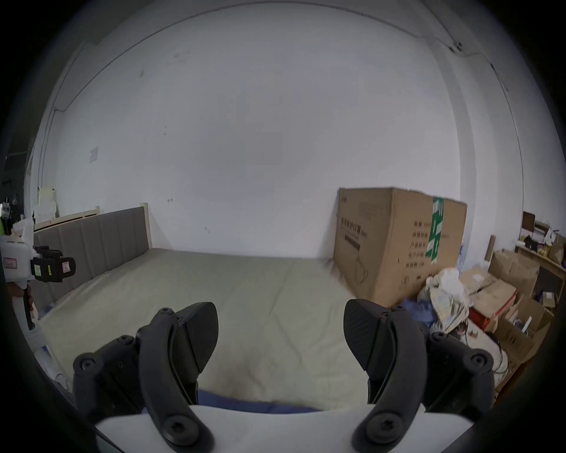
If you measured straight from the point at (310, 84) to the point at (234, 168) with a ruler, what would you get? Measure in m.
0.843
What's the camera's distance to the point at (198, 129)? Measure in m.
0.998
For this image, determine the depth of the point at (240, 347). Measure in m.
0.411
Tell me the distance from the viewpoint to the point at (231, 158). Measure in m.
1.048
